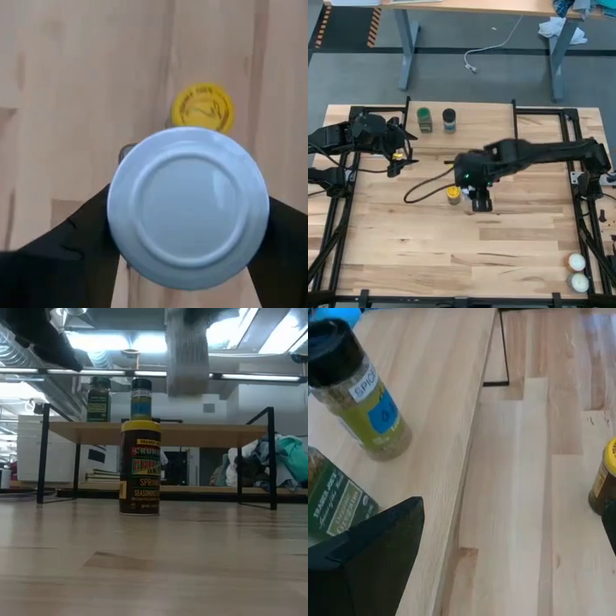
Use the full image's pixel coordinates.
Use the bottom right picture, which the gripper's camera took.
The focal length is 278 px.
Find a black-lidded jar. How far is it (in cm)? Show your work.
Pixel: (347, 389)
Edges: (325, 404), (376, 371)
Apparent size = sqrt((376 - 325)^2 + (404 - 371)^2) = 61 px
Physical size: about 4.1 cm
Depth = focal length * physical size / apparent size = 278 * 4.1 / 61 = 18.7 cm
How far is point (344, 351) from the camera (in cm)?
16.9
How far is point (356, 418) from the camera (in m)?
0.202
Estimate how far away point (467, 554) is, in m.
0.336
